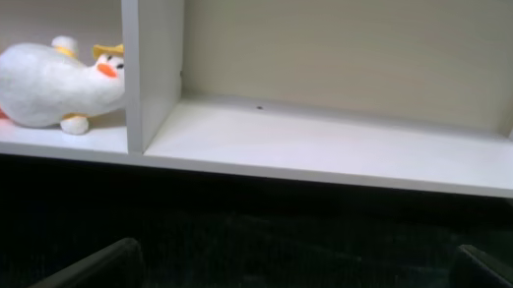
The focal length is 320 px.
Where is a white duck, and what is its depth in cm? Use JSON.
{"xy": [52, 90], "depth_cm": 29.2}
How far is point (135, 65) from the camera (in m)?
0.278
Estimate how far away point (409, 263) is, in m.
0.363
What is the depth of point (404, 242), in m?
0.397
